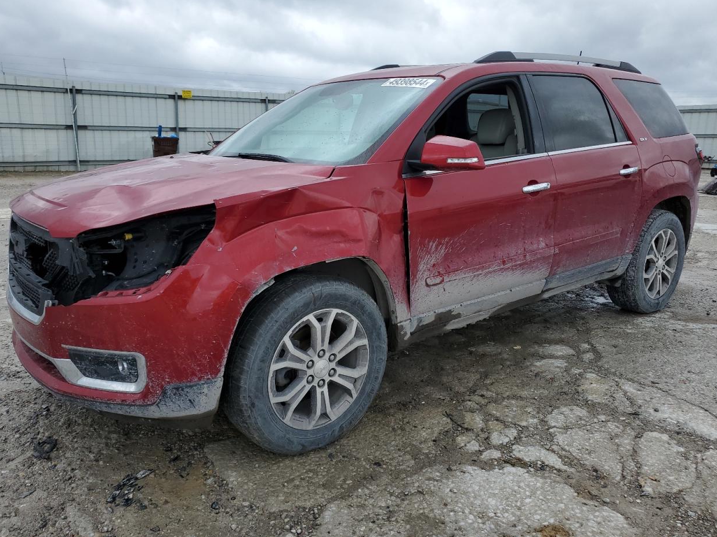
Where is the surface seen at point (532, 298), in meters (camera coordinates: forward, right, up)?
(3.44, 1.05, -0.18)

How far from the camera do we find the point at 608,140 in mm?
3711

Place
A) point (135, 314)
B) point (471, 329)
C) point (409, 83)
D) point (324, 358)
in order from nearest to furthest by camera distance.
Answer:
point (135, 314), point (324, 358), point (409, 83), point (471, 329)

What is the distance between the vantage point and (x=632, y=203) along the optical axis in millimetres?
3803

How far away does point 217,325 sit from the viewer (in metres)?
2.09

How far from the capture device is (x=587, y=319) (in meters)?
4.31

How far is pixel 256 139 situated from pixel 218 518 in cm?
205

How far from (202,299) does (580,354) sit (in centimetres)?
255

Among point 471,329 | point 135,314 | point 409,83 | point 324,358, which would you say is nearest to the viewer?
point 135,314

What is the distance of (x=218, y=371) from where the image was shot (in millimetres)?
2168

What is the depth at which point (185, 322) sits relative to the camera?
204cm

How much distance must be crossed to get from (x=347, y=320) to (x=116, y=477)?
3.72ft

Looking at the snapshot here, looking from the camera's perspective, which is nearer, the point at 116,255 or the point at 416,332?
the point at 116,255

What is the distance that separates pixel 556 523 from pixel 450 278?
3.98ft

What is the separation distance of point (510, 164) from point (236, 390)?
1.86 metres

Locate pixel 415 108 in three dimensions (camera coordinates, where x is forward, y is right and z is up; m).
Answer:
(2.78, 0.28, 0.78)

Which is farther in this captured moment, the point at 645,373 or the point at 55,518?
the point at 645,373

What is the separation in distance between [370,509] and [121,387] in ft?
3.39

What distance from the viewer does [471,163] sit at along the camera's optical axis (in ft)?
8.46

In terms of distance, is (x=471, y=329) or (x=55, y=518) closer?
(x=55, y=518)

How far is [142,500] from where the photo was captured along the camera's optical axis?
2.20 meters

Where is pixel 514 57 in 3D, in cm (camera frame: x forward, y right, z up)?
(344, 94, 127)

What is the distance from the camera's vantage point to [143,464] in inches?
95.7
